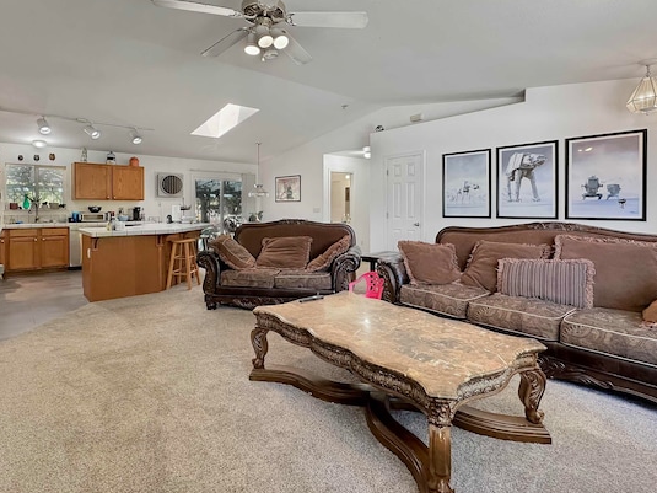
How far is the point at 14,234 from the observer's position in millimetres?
6949

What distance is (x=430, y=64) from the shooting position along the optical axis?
4.11 metres

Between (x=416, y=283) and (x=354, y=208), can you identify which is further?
(x=354, y=208)

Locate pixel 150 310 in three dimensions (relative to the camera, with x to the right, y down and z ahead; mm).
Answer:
(-2022, 721, 4510)

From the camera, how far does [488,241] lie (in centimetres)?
364

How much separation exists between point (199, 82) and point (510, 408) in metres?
5.22

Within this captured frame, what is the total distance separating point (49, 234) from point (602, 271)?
8.49m

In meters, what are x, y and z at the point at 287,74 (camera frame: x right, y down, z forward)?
(-0.53, -2.30, 5.03)

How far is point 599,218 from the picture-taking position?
414cm

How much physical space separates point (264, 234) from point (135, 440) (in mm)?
3430

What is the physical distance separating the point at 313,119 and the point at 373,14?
4097mm

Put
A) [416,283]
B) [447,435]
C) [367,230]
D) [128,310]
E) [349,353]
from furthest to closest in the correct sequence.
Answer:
[367,230], [128,310], [416,283], [349,353], [447,435]

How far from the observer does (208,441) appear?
196 centimetres

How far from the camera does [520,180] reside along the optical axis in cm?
479

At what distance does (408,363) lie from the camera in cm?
166

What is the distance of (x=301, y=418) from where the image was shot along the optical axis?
2157mm

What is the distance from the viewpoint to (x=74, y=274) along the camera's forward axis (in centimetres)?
722

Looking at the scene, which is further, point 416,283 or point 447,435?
point 416,283

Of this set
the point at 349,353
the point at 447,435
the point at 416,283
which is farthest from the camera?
the point at 416,283

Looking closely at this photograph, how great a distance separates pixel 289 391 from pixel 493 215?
3.89m

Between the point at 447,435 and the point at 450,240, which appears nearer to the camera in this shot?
the point at 447,435

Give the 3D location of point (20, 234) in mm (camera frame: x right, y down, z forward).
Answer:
(-5382, -231, 7012)

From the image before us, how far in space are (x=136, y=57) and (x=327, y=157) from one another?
429 cm
